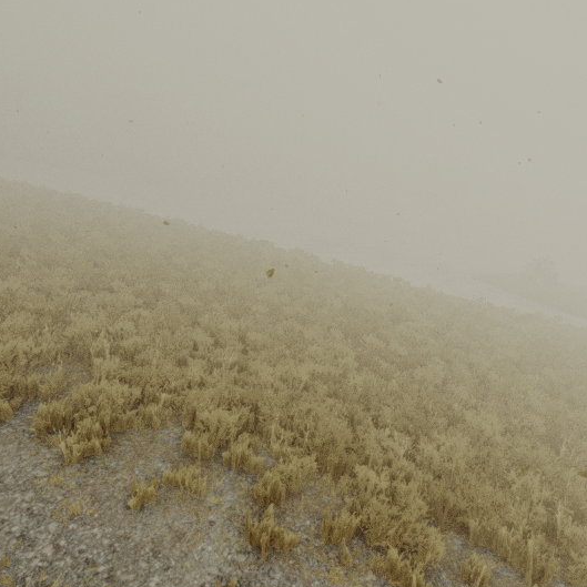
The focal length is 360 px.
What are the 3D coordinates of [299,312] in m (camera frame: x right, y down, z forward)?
(0.20, 0.59, 10.99)

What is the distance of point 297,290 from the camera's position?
13.0 meters

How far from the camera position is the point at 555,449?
253 inches

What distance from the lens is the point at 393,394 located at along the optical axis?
731cm

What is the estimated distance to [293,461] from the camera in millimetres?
4368

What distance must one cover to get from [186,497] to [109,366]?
305cm

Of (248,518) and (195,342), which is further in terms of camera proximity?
(195,342)

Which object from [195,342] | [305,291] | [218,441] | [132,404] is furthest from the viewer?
[305,291]

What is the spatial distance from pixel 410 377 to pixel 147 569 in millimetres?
5952

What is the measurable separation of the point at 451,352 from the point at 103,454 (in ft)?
27.8

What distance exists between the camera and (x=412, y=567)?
3.81 metres

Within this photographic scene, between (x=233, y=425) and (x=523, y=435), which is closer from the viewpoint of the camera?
(x=233, y=425)

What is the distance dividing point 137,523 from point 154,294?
24.2 ft

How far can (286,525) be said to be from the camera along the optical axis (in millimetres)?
4070

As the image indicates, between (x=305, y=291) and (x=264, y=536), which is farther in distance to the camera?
(x=305, y=291)

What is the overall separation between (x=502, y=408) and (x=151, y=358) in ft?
24.4

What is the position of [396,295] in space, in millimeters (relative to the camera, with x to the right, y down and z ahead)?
(4592, 107, 15467)

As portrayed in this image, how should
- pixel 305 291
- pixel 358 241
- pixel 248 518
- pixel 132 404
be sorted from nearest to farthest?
1. pixel 248 518
2. pixel 132 404
3. pixel 305 291
4. pixel 358 241

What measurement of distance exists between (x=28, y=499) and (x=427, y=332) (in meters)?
10.5

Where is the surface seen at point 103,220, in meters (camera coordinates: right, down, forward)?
(-9.60, -3.72, 18.69)

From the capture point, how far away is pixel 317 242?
3259cm

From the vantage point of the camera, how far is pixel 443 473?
503cm

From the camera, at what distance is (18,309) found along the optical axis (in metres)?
7.54
